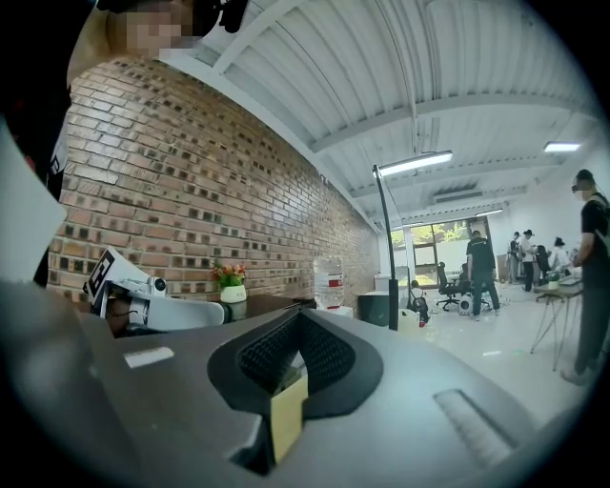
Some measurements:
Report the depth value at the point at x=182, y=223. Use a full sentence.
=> The point at x=182, y=223 sits 0.562 m from the camera.
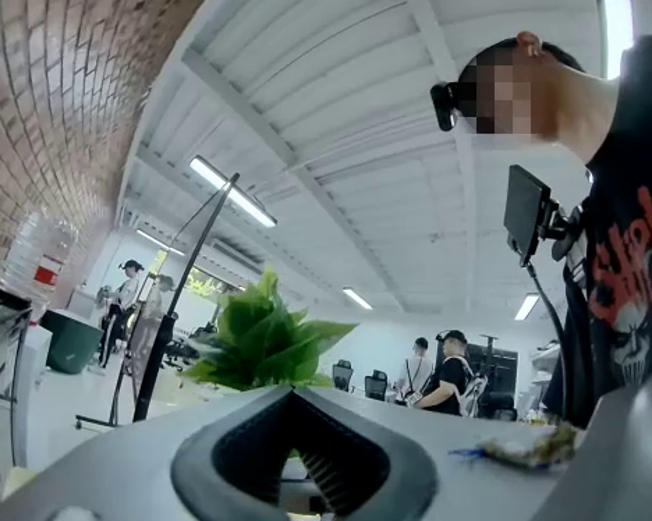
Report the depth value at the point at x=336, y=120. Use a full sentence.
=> The point at x=336, y=120 sits 1.655 m from the camera.
